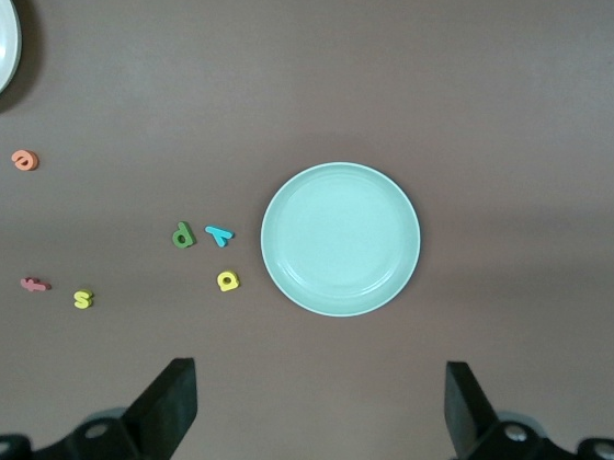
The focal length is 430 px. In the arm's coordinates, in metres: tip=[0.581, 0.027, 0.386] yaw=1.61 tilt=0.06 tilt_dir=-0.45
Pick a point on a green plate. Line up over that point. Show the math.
Green plate: pixel (340, 238)
Going straight down, the gripper lands at: (349, 212)
Offset right in the image ~ -0.012 m
Offset up in the image ~ -0.034 m
Image right, in the arm's axes = (cos(yaw), sin(yaw)) = (cos(1.61), sin(1.61)) = (-0.039, 0.999)
Image up, in the arm's axes = (-sin(yaw), cos(yaw)) = (-0.999, -0.039)
Move = offset right * image right + offset up * image up = -0.012 * (-0.039, 0.999) + (-0.034) * (-0.999, -0.039) = (0.034, -0.011) m
Goal = tip + move = (0.581, 0.027) + (0.034, -0.011) = (0.615, 0.016) m
Length of the move = sqrt(0.034**2 + (-0.011)**2) = 0.036 m
Lined up before moving (within 0.02 m)? 0.036 >= 0.02, so no
